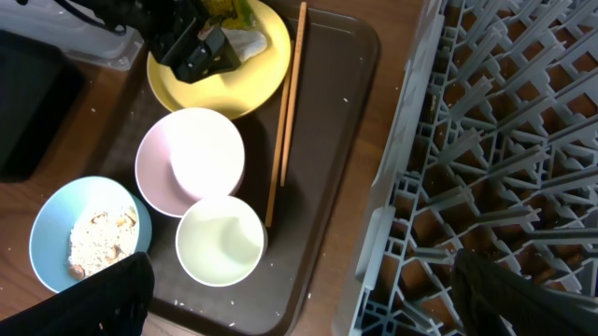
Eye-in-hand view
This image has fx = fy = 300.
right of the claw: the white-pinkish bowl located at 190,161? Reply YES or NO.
NO.
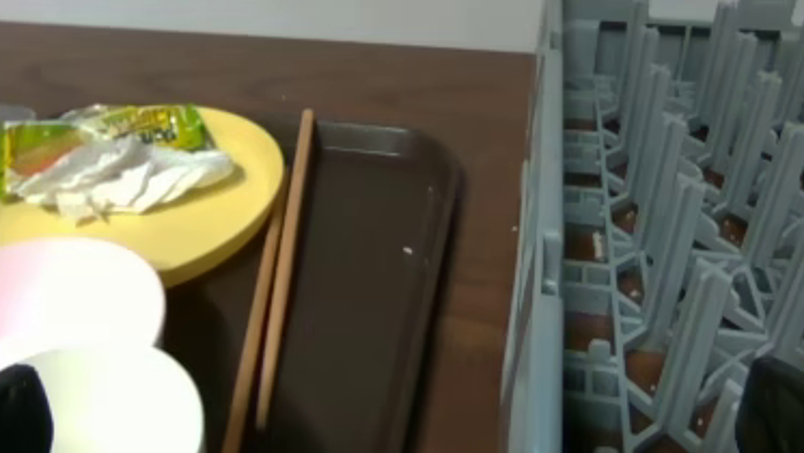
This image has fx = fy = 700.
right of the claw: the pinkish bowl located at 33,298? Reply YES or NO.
NO.
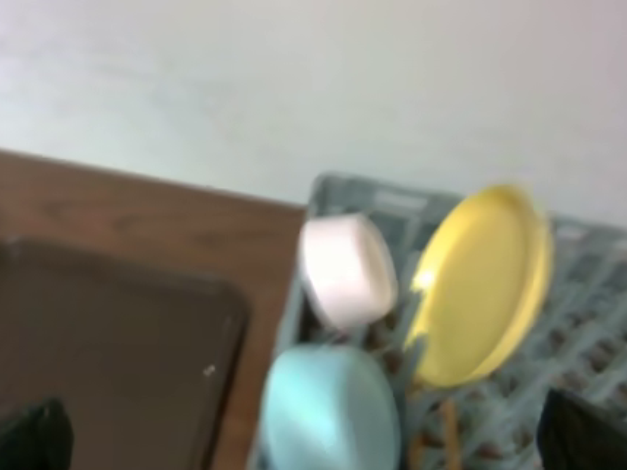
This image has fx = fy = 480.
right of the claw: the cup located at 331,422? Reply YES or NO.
YES.
